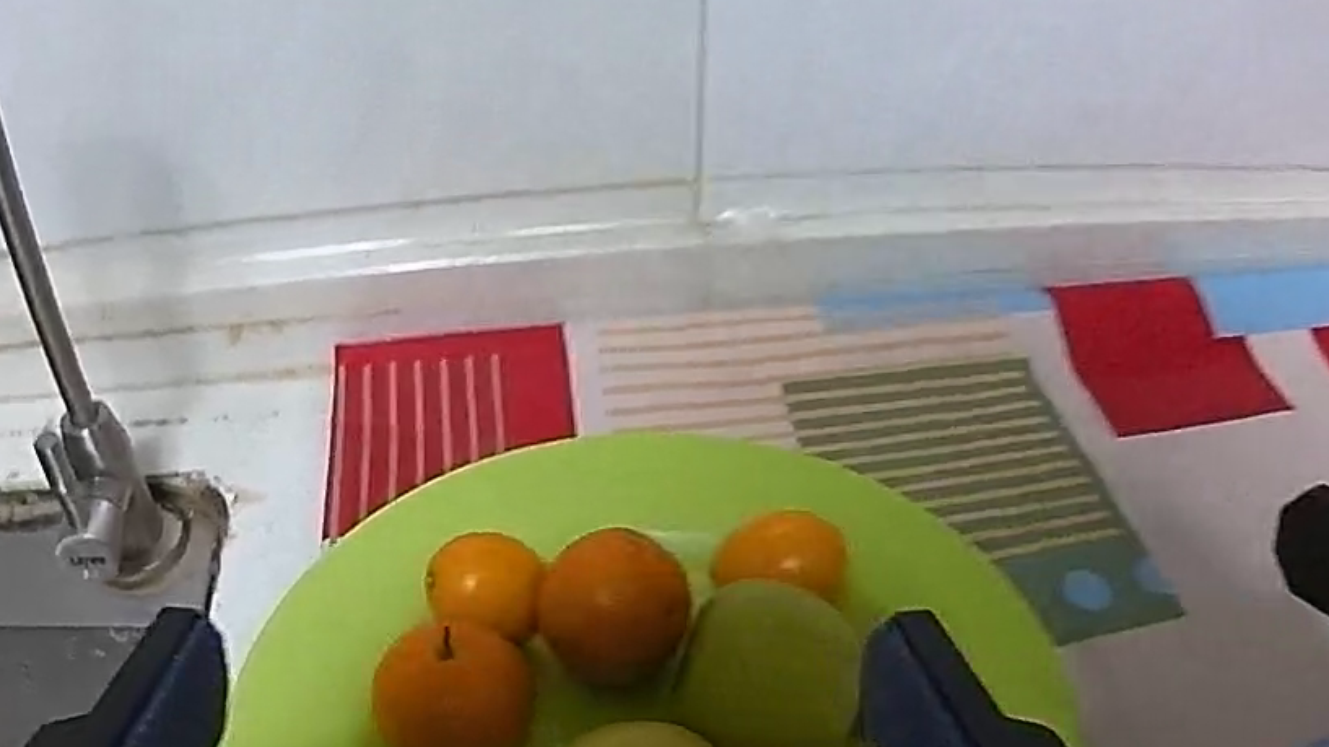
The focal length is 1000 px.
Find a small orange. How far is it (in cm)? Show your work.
Location: (453, 689)
Edges: (373, 699), (534, 699)
Apparent span = 534 − 373 = 161 px
Actual span ≈ 3.9 cm
Distance from the camera = focal length × actual span ÷ apparent span = 1000 × 3.9 ÷ 161 = 24.2 cm
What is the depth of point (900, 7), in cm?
33.9
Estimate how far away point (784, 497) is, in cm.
29.9
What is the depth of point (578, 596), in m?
0.245
